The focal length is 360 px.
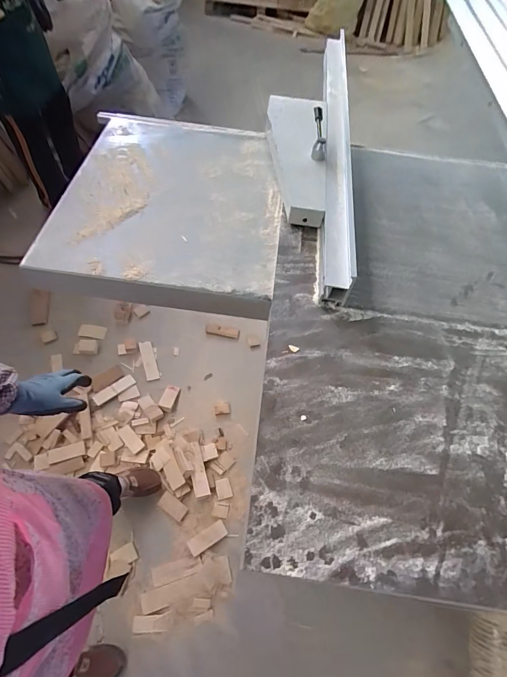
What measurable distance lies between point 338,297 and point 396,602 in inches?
36.01

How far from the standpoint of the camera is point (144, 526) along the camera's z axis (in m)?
1.12

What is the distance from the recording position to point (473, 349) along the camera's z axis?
669 millimetres

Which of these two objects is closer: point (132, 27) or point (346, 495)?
point (346, 495)

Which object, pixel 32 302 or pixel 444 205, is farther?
pixel 32 302

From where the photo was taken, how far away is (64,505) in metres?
0.55

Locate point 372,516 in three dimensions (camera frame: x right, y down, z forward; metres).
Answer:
(0.164, 0.246, 0.494)

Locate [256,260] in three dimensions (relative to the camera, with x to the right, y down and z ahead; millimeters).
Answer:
(5, -155, 743)

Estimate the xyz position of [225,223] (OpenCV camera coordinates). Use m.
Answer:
(-0.062, -0.247, 0.796)

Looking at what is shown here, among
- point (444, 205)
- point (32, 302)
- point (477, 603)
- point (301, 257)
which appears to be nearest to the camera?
point (477, 603)

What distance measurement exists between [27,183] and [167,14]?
973 millimetres

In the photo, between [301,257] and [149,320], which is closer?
[301,257]

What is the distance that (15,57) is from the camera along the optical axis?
113.8 cm

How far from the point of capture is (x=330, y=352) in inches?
25.23

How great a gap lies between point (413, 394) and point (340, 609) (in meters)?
0.81

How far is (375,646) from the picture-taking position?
38.33 inches

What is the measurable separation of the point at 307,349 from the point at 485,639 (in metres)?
0.82

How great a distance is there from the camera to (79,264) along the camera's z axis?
68.9cm

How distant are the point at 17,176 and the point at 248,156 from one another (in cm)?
134.4

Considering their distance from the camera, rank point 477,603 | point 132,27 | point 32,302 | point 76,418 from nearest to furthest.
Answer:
point 477,603 → point 76,418 → point 32,302 → point 132,27

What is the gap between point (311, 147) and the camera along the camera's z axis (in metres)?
0.88

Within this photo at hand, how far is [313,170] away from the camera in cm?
84.8

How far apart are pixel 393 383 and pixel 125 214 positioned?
2.066 ft
